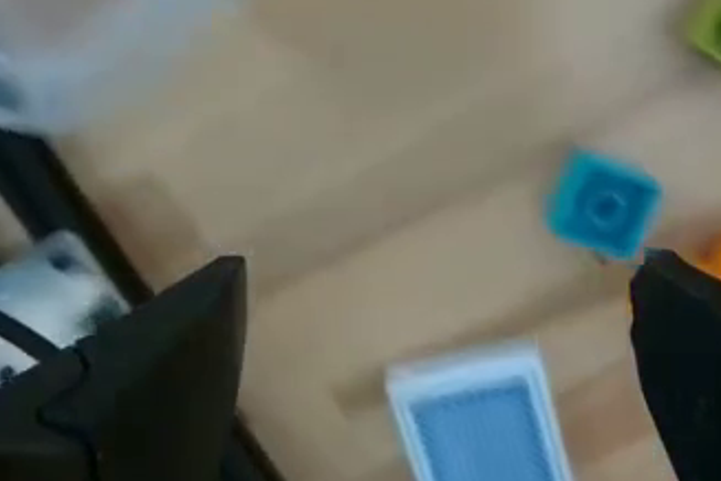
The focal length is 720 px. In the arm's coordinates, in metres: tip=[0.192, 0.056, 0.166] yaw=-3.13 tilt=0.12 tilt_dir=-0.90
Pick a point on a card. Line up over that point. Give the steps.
Card: pixel (483, 449)
Where the gripper would land: (428, 88)
Offset right in the image ≈ 0.026 m
Offset up in the image ≈ -0.155 m
Image right, in the arm's axes = (cos(yaw), sin(yaw)) = (cos(-3.13), sin(-3.13)) = (-1.000, -0.012)
Image up, in the arm's axes = (-sin(yaw), cos(yaw)) = (0.012, -1.000)
Move = offset right · image right + offset up · image up = 0.026 · (-1.000, -0.012) + (-0.155) · (0.012, -1.000) = (-0.028, 0.155) m
Goal = tip + move = (0.192, 0.056) + (-0.028, 0.155) = (0.164, 0.211) m
Length of the move = √((-0.028)² + 0.155²) = 0.158 m
Lined up before moving (within 0.02 m)? 0.158 ≥ 0.02, so no
